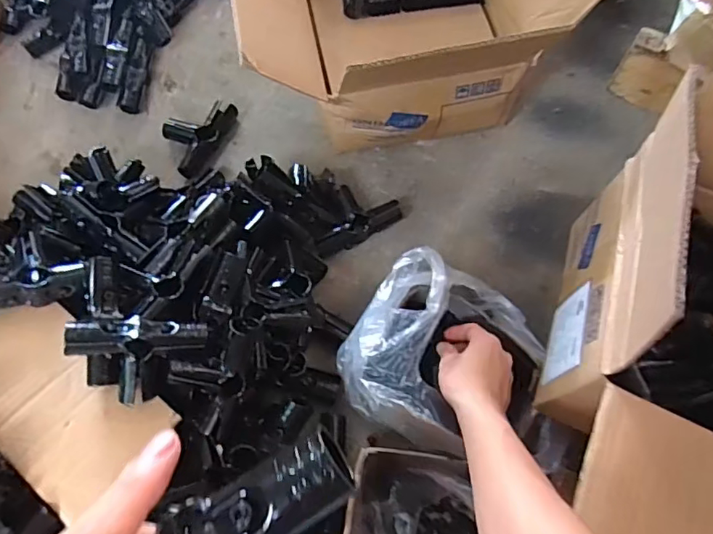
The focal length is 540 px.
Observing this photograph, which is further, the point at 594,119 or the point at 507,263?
the point at 594,119

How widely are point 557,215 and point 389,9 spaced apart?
412mm

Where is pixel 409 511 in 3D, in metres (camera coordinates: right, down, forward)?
(0.059, 0.275, 0.611)

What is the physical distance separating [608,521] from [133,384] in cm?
45.1

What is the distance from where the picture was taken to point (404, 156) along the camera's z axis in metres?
0.859

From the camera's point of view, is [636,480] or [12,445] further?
[12,445]

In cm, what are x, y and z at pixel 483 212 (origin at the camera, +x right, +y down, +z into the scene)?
(19.3, -8.3, 82.5)

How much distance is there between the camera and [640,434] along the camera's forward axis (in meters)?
0.472

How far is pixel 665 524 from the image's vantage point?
457 millimetres

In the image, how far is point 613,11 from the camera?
998 millimetres

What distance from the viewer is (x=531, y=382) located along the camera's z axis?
0.626 metres

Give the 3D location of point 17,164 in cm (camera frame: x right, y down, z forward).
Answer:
(-51.7, -15.6, 82.8)

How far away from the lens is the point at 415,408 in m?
0.586

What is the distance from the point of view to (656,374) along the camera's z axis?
55.2 centimetres

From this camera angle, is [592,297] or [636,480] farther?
[592,297]

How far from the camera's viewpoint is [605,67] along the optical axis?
1.011 metres

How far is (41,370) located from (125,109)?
0.465 meters

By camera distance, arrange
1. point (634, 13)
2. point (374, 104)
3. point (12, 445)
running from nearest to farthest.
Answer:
point (12, 445) → point (374, 104) → point (634, 13)

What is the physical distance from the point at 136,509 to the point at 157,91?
2.723 ft

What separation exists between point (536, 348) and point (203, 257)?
406 millimetres

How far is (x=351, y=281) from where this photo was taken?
2.502 ft

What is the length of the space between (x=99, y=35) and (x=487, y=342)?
0.765 m

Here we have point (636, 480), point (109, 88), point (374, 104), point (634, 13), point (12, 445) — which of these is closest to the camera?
point (636, 480)
